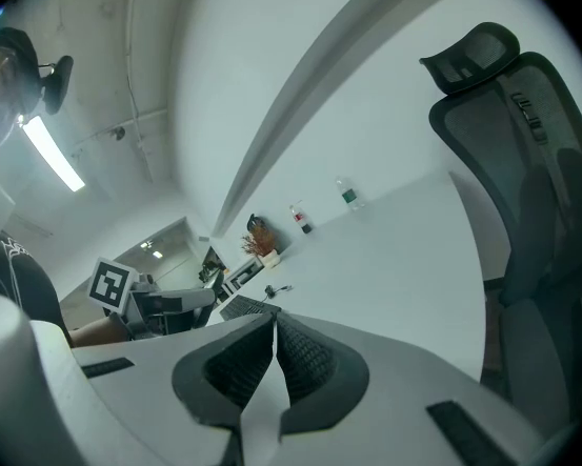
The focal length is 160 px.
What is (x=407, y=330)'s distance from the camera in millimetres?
154

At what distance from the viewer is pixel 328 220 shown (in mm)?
1095

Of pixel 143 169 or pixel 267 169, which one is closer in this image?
pixel 267 169

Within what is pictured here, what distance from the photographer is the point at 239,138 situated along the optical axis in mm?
1002

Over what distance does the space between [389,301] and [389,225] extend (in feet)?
0.96

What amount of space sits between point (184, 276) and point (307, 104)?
533.0 centimetres

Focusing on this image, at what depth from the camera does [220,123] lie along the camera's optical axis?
40.68 inches

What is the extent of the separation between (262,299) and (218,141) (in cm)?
131.2

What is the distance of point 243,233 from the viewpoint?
2140mm

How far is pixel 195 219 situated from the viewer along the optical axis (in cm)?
283.2

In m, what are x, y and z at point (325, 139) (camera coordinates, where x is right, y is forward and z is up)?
(0.198, 0.809, 0.518)

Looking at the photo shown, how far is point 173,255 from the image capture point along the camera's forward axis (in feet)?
13.90

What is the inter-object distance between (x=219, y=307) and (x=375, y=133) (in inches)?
46.95

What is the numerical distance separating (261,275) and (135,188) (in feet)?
11.32

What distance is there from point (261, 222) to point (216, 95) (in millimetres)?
1195

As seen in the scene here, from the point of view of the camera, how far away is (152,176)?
2.34 metres

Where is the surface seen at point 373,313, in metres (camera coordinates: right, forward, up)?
(0.128, 0.216, -0.123)

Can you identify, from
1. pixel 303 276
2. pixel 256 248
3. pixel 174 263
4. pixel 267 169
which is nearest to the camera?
pixel 303 276

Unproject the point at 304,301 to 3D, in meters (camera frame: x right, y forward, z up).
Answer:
(0.036, 0.373, -0.168)

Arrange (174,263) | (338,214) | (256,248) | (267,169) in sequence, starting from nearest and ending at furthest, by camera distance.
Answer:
(256,248), (338,214), (267,169), (174,263)

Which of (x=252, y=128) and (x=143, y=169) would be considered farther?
(x=143, y=169)

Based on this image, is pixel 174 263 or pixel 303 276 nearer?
pixel 303 276

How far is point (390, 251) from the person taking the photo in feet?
1.08
